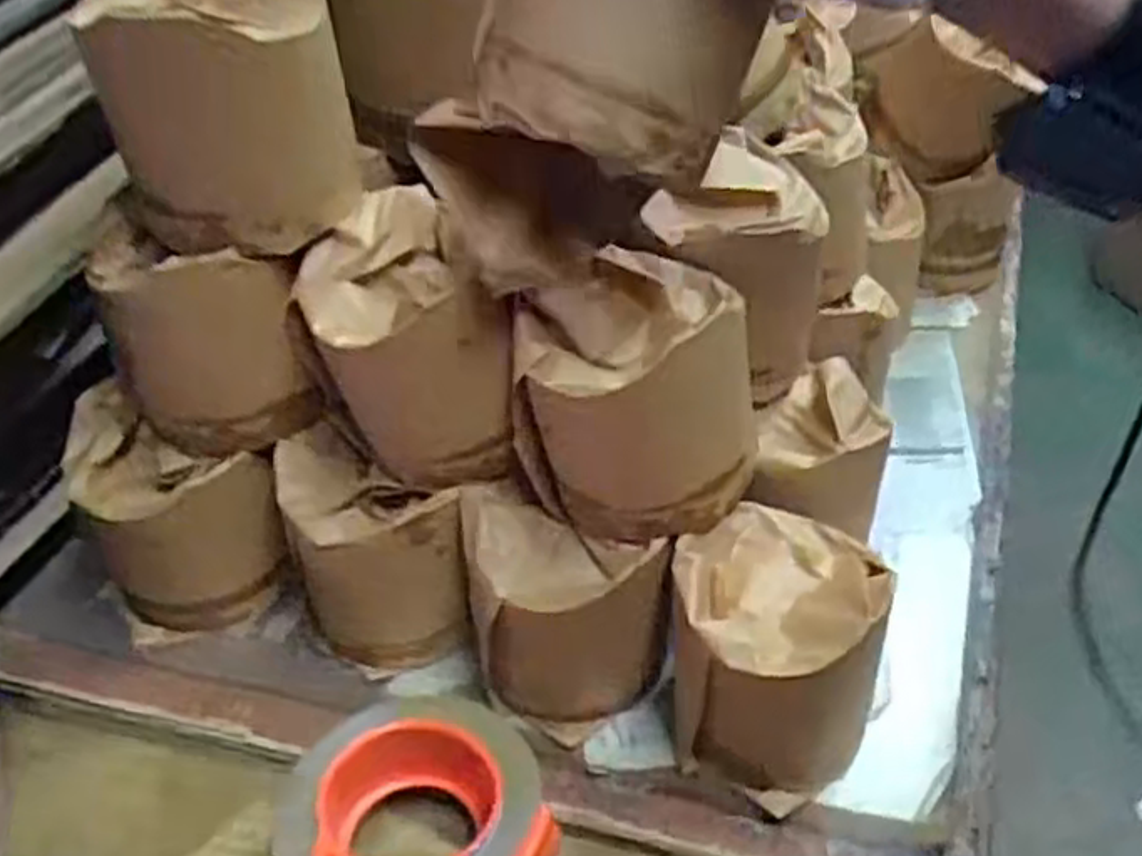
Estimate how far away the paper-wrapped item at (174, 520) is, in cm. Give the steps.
Edges: (88, 390), (263, 612)
Actual size ≈ 15.4 cm
Size in the image = √((263 − 88)² + (612 − 390)²) = 283 px
Focal length ≈ 1120 px
Depth = focal length × actual size ÷ size in the image = 1120 × 15.4 ÷ 283 = 60.9 cm
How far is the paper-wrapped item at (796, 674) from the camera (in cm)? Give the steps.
Edges: (767, 505), (769, 809)
Actual size ≈ 15.1 cm
Size in the image = √((769 − 767)² + (809 − 505)²) = 304 px
Depth = focal length × actual size ÷ size in the image = 1120 × 15.1 ÷ 304 = 55.6 cm
